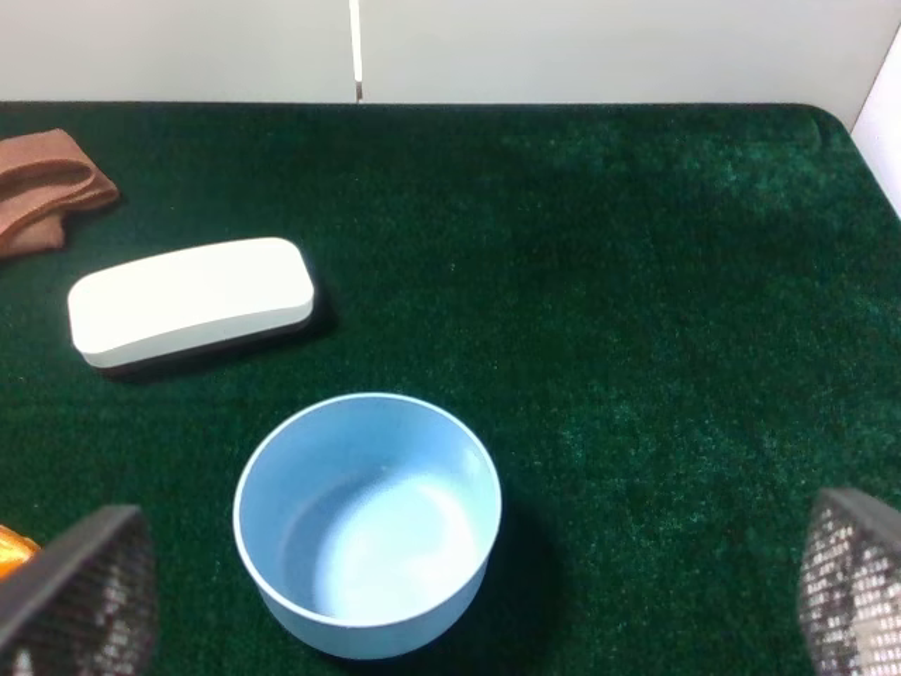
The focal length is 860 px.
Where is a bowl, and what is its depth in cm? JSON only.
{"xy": [368, 514], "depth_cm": 42.3}
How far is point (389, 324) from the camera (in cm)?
51.1
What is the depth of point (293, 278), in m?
0.495
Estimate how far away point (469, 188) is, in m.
0.601
